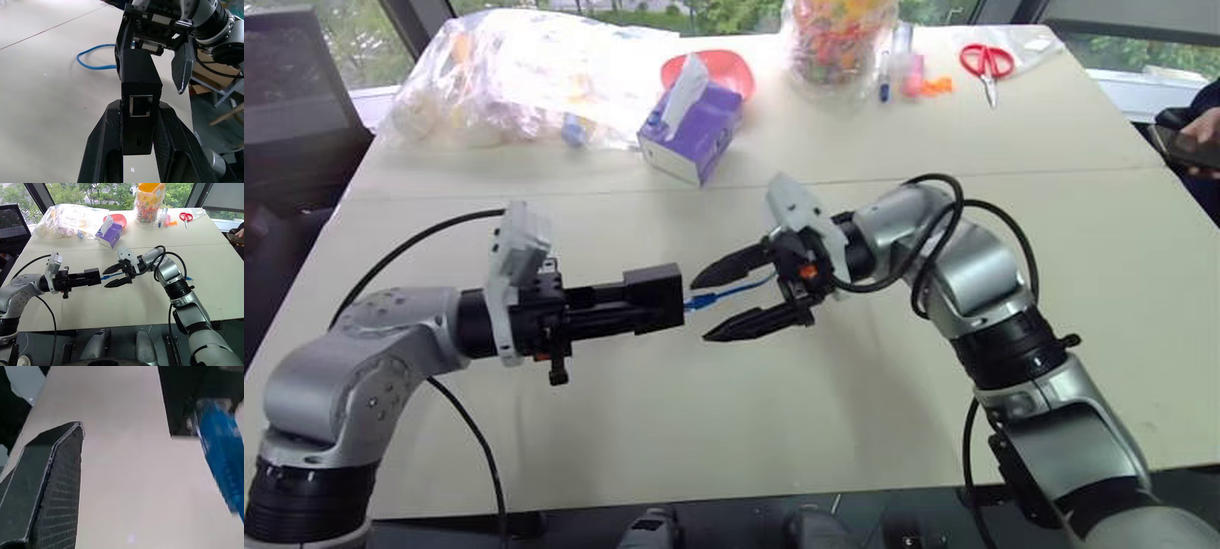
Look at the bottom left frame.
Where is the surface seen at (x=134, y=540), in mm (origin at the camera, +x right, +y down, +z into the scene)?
(7, 42, 194)

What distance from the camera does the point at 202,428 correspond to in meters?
0.11

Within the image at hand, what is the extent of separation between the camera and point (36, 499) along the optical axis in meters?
0.07

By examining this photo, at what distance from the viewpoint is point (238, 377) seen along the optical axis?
102mm

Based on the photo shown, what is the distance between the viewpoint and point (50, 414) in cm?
27.7

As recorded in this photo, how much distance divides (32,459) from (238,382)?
6.2cm

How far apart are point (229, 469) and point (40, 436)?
0.165 ft

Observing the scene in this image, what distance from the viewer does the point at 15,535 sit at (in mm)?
62

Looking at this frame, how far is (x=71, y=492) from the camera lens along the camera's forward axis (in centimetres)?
8.7

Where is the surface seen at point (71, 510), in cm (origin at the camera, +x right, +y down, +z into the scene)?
(-1.1, 1.2, 8.5)

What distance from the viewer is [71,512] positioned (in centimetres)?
8.6

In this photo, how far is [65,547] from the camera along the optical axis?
0.08m

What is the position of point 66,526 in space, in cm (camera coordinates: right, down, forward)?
(-1.2, 1.4, 8.0)

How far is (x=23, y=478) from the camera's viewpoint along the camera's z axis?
7.2 centimetres
